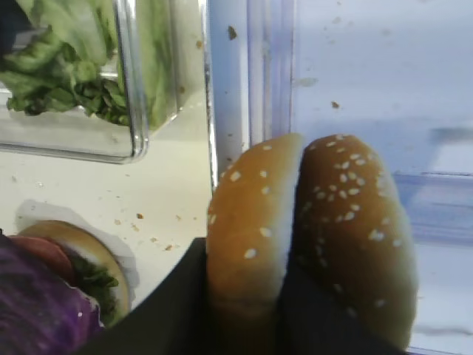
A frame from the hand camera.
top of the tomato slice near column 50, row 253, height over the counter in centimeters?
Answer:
2.8 cm
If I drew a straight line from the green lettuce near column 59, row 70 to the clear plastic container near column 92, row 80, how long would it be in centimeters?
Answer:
1.9 cm
